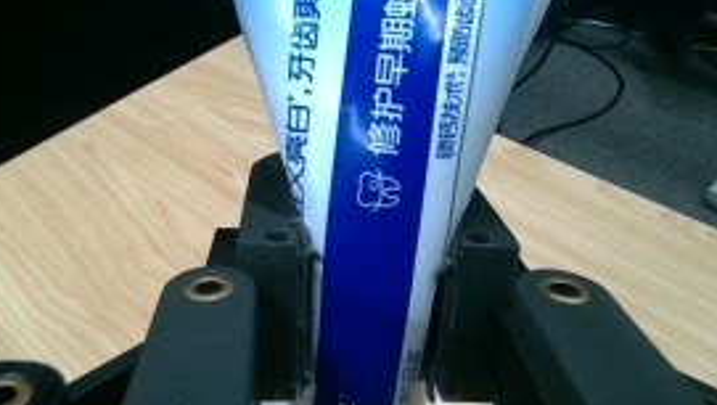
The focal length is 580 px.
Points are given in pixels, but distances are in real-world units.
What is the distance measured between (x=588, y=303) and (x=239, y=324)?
4.2 centimetres

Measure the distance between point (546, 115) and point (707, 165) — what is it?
38.5 cm

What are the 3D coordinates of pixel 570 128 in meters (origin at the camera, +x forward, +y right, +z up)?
(1.537, 0.543, 0.194)

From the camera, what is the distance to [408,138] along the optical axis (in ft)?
0.244

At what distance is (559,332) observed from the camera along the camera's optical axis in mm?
67

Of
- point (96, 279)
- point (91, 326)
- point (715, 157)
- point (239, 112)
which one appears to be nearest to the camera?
point (91, 326)

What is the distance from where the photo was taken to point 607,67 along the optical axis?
172.4cm

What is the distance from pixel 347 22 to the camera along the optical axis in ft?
0.232

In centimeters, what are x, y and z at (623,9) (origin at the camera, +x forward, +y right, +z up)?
(182.1, 80.9, 59.7)

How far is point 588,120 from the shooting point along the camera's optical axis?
5.110 ft

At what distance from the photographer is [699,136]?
1.498 m

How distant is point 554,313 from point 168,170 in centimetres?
43.4

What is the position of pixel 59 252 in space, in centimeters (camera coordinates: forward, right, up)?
(40.3, -21.9, -3.7)

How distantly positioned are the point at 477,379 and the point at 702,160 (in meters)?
1.574

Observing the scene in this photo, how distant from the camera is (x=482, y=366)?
0.083 metres

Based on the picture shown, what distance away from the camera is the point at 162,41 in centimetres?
91.1

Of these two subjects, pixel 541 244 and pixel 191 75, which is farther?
pixel 191 75

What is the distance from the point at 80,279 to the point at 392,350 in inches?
14.30

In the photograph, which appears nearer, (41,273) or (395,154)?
(395,154)

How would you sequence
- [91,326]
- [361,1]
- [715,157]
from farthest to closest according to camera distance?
1. [715,157]
2. [91,326]
3. [361,1]

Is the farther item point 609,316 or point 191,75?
point 191,75

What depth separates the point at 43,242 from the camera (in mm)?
410

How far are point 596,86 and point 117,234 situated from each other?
5.077 feet
